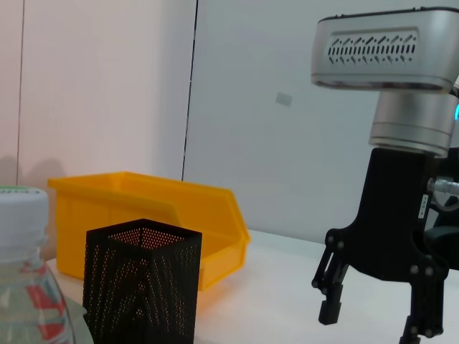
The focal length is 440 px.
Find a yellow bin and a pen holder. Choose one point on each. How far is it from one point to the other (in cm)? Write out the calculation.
Yellow bin: pixel (91, 202), depth ≈ 49.4 cm
Pen holder: pixel (142, 261), depth ≈ 33.3 cm
Difference in the image plane ≈ 9.4 cm
Depth difference = 49.4 - 33.3 = 16.1 cm
Total distance = √(difference in the image plane² + depth difference²) = √(9.4² + 16.1²) = 18.6 cm
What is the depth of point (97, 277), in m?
0.359
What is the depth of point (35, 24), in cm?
54.5
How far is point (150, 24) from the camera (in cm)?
75.0
